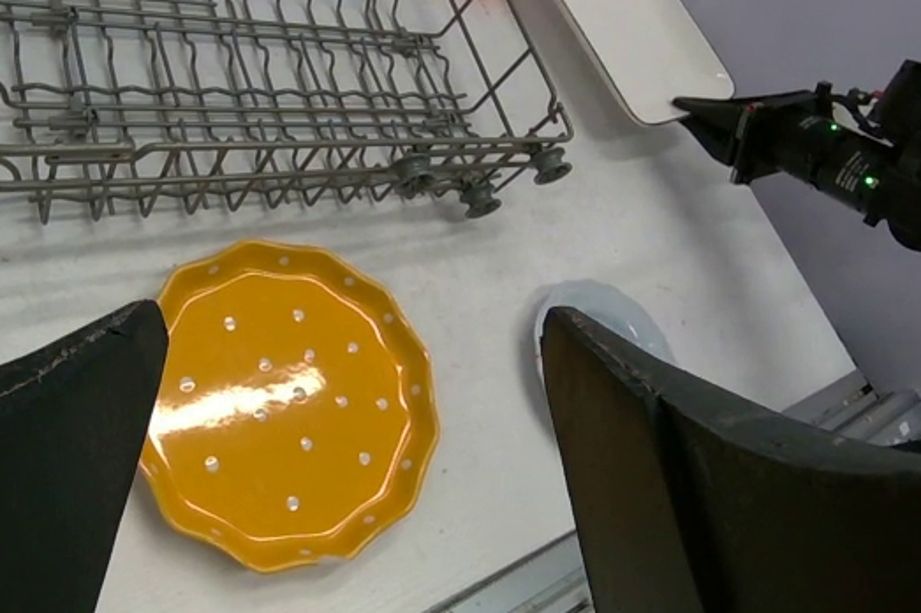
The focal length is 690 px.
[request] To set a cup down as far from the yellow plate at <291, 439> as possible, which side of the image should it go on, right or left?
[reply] right
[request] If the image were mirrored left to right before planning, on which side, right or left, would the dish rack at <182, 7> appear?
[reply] right
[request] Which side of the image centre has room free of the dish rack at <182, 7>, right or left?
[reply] right
